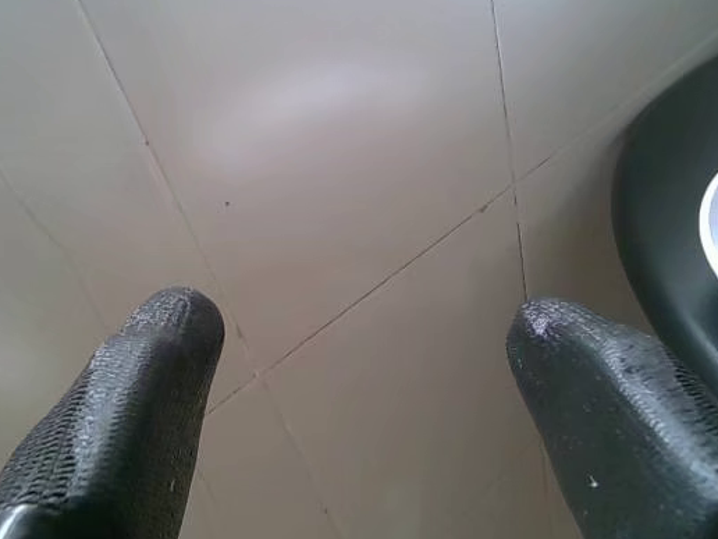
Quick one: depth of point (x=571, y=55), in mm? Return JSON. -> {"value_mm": 358}
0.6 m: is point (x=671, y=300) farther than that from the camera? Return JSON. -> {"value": false}
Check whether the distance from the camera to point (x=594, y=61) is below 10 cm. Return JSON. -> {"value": false}
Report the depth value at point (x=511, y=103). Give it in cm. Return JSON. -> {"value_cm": 33.9}
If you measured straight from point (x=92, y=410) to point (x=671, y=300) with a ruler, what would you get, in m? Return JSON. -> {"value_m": 0.280}
